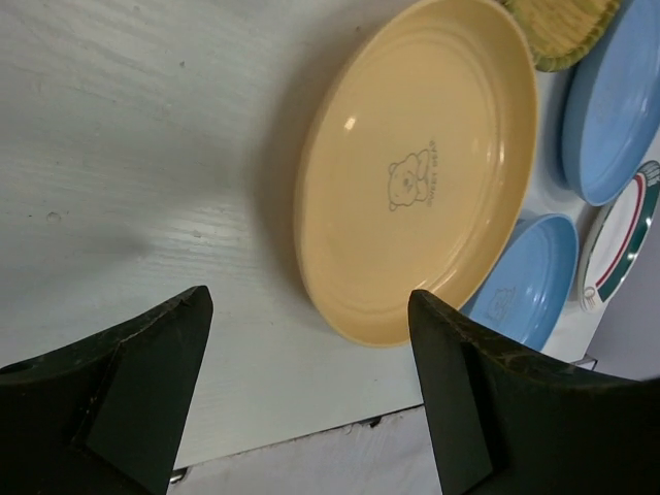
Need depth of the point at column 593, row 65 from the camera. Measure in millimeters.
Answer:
Around 300 millimeters.
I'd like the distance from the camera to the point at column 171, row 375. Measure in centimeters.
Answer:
Around 11.4 centimeters.
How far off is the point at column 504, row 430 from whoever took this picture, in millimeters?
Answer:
Around 69 millimeters.
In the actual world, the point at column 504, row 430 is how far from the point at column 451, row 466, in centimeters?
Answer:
Around 3.8 centimeters.
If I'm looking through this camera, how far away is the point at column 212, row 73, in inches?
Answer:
Around 6.2 inches.
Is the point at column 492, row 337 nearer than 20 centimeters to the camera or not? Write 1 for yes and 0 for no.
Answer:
1
